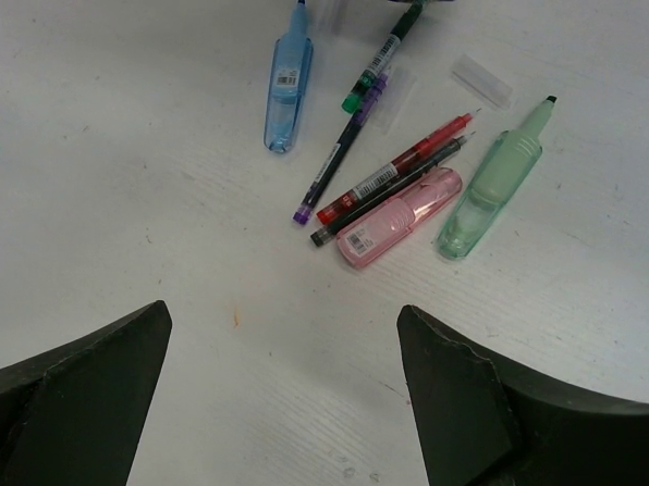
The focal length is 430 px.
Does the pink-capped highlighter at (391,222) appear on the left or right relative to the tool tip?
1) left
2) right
2
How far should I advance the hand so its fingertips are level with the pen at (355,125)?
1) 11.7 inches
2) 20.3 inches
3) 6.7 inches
3
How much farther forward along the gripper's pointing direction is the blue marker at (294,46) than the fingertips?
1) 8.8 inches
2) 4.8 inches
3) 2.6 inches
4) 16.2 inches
1
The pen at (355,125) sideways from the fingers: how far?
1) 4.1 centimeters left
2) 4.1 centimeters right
2
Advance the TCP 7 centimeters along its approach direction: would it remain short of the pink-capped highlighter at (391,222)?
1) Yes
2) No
1
